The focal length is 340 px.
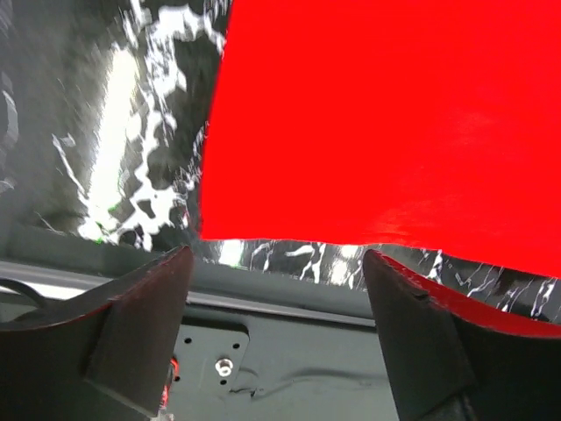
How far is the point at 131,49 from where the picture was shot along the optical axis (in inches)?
7.86

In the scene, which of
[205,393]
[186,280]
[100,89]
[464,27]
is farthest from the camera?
[205,393]

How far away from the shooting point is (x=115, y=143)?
216 mm

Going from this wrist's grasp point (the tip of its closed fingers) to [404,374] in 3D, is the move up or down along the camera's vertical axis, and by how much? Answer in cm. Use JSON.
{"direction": "down", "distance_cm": 3.0}

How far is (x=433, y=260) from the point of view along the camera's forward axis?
0.312 m

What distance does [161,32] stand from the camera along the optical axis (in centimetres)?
20.0

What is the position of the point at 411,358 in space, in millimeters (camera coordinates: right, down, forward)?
(37, 42, 98)

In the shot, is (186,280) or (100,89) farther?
(100,89)

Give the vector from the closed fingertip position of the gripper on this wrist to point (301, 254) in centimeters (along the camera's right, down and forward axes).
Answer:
(1.8, 1.4, 12.8)

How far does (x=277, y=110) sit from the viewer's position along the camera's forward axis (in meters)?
0.230

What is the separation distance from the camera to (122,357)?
0.085m

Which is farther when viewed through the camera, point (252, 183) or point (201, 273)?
point (201, 273)

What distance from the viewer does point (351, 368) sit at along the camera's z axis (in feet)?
1.101

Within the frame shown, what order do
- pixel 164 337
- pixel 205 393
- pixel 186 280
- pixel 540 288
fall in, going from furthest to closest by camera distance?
pixel 540 288, pixel 205 393, pixel 186 280, pixel 164 337

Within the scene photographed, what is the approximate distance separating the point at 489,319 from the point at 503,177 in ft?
0.875

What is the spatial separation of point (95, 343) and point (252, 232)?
0.188 m

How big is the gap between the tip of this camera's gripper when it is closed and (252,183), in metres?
0.106

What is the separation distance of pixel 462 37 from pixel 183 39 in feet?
0.626

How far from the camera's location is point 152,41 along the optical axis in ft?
0.658

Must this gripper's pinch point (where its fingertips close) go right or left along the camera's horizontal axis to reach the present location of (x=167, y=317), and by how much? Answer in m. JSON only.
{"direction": "left", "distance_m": 0.038}

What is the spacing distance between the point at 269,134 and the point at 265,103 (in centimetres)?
2.0

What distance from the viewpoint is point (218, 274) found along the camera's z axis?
0.889ft

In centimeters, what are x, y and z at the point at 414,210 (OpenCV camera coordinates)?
(11.0, -0.3, 28.3)

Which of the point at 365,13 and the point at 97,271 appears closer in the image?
the point at 365,13

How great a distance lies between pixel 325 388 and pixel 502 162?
263 millimetres

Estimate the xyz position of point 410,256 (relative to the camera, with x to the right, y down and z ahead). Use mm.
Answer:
(115, 38, 305)
